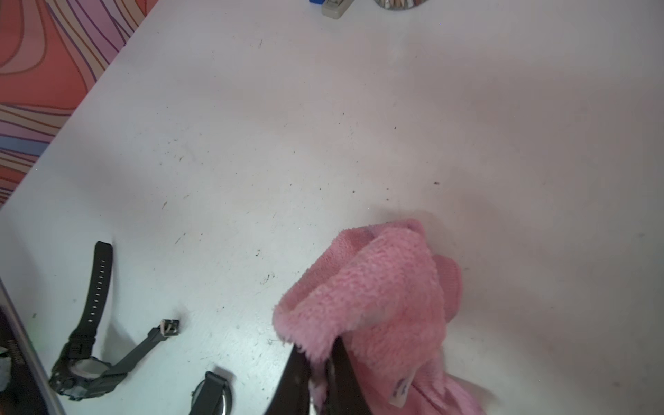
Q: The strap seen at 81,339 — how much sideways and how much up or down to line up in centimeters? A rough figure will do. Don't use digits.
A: left by twenty-six centimetres, down by fifteen centimetres
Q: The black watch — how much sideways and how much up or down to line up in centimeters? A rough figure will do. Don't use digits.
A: left by twenty-four centimetres, down by sixteen centimetres
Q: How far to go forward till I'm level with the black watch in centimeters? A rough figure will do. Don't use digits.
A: seven centimetres
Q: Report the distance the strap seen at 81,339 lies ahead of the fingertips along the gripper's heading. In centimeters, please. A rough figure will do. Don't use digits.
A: ten centimetres
